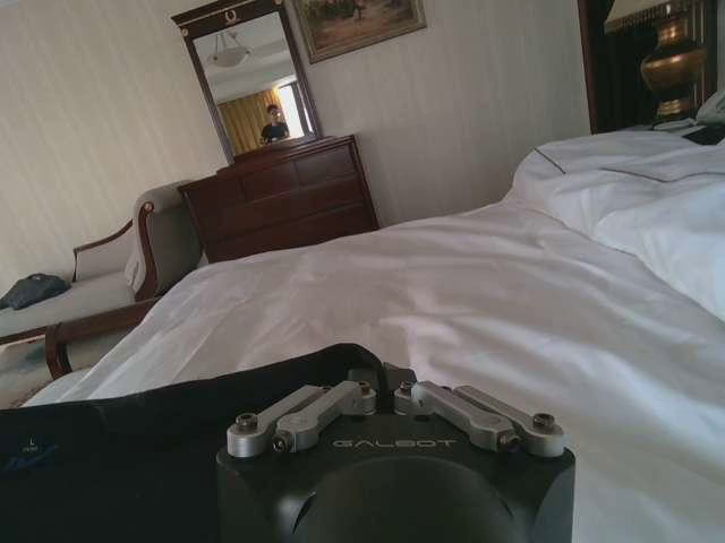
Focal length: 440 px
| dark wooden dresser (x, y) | (284, 198) |
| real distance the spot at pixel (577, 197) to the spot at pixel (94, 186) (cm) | 345 |
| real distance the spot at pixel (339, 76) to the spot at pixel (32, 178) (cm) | 240 |
